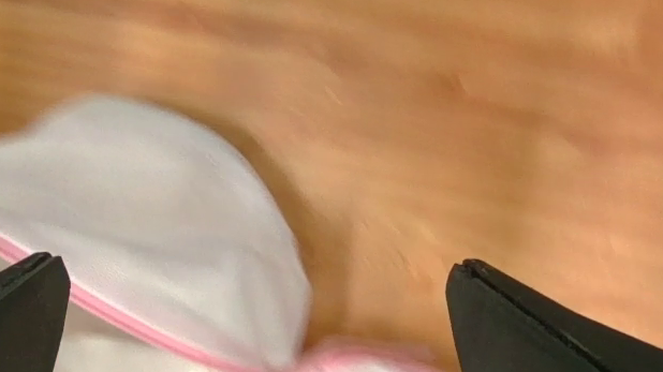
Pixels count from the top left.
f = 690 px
How far is the surface at <157, 132> from me, looking through this camera? In m, please. Answer in JSON.
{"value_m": 0.308}
distance camera the surface at <292, 330>
In m, please. Answer in JSON.
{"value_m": 0.306}
How far apart, point to point, are the surface at <299, 74> and the surface at <281, 199>? In m, please. Answer in JSON.
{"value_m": 0.060}
What is the true 3D distance from the surface at <262, 256> to the surface at <553, 293>? In m, please. Answer in JSON.
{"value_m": 0.125}
Is it more than 0.6 m from the camera to the surface at <494, 21>? Answer in JSON.
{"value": false}
Next, the distance between the surface at <494, 21> and the surface at <292, 330>. In m, please. Answer in JSON.
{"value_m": 0.159}
Checking: how far is the surface at <299, 74> from my camera right now? In m, please. Answer in JSON.
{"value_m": 0.323}
